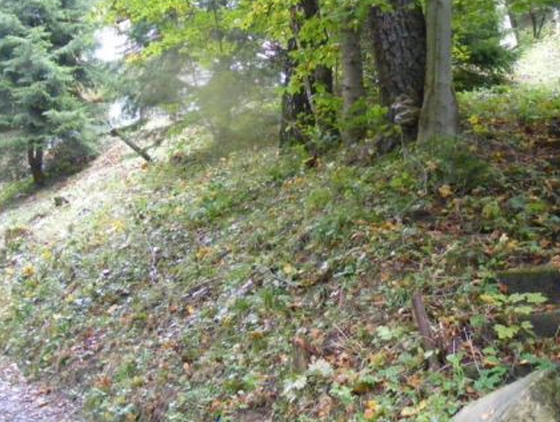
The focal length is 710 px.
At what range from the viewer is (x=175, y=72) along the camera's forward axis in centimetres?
1487

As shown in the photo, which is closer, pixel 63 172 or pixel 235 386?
pixel 235 386

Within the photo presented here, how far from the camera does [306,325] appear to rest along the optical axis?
636 cm

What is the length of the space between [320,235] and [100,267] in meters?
5.60

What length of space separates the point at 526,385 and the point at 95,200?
14.6 meters

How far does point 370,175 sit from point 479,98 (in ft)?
18.0

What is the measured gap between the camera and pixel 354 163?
30.2 ft

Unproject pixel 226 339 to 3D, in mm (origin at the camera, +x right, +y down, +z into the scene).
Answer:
(-531, 1280, 7168)

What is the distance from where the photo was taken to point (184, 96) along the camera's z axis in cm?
1477

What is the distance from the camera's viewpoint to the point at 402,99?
8.08 metres

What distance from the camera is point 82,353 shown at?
9364 mm

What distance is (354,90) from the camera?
32.2 feet

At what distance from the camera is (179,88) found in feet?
48.9

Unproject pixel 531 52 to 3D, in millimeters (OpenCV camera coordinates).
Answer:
(8481, -5338, 23328)

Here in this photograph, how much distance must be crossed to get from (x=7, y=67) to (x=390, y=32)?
14832mm

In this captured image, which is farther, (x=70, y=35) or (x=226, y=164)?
(x=70, y=35)

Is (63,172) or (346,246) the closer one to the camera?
(346,246)

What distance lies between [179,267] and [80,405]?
2.24m

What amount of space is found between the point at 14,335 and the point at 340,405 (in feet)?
26.4

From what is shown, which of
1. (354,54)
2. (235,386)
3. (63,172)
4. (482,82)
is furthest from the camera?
(63,172)

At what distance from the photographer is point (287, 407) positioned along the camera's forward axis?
557 centimetres

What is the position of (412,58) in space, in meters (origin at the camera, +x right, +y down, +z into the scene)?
(1.55, -1.78, 8.18)

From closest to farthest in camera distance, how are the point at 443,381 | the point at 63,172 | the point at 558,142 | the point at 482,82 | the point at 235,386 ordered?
1. the point at 443,381
2. the point at 235,386
3. the point at 558,142
4. the point at 482,82
5. the point at 63,172
